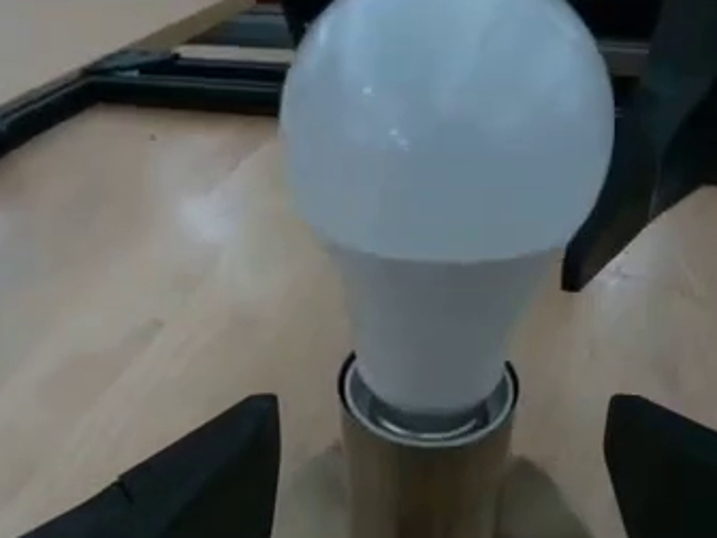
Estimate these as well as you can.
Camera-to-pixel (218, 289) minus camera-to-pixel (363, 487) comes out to 17.2cm.
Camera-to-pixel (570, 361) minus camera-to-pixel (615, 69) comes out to 6.9cm.
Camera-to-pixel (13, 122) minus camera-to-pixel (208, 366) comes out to 20.9cm.
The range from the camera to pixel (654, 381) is 26.4cm.
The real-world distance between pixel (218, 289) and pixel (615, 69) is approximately 20.0cm.
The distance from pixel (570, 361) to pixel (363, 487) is 14.5cm.
